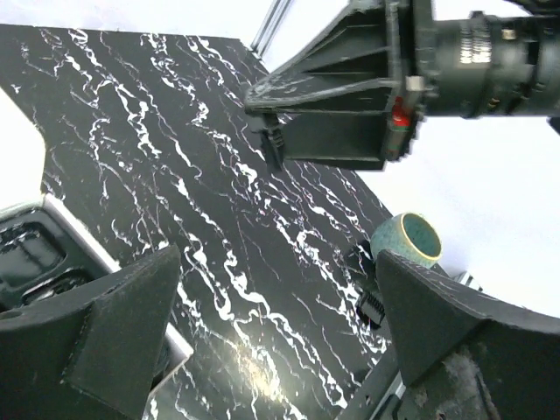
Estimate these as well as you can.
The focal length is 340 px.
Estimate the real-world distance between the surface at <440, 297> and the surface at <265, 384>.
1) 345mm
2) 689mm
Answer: 1) 345mm
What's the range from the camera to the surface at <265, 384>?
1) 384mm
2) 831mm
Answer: 1) 384mm
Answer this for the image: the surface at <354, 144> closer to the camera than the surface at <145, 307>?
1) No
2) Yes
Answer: 1) No
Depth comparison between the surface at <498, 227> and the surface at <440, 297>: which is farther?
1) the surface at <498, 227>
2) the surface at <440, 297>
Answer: 1) the surface at <498, 227>
